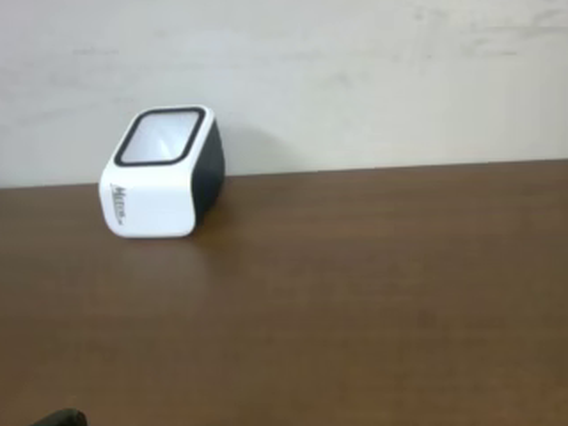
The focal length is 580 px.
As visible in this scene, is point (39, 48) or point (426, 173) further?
point (39, 48)

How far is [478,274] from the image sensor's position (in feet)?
1.388

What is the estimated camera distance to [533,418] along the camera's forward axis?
0.967 feet

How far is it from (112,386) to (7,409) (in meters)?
0.063

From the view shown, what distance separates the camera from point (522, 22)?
0.534 meters

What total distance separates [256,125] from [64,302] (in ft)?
0.891

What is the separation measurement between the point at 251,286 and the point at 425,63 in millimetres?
291

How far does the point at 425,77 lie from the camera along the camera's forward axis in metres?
0.580

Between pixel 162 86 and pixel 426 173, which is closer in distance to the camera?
pixel 426 173

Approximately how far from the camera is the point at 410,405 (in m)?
0.320

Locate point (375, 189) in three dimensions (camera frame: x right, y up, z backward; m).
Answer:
(0.095, 0.025, -0.590)

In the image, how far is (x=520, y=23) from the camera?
53.6cm

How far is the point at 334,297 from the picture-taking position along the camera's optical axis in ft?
1.409

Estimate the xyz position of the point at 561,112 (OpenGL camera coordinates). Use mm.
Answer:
(287, 105, -564)

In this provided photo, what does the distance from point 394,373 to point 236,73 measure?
1.268 feet

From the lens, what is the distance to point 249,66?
2.021 feet

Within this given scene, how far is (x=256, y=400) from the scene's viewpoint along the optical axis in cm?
34.9

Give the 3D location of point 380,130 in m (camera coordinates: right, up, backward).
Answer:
(0.105, 0.089, -0.616)

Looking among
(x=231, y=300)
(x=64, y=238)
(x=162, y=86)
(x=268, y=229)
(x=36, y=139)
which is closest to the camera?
(x=231, y=300)

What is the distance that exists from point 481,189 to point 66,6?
0.461 meters

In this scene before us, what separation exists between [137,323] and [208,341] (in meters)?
0.066

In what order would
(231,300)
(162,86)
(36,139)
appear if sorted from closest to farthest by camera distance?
(231,300)
(162,86)
(36,139)

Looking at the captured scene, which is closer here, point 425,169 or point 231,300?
point 231,300
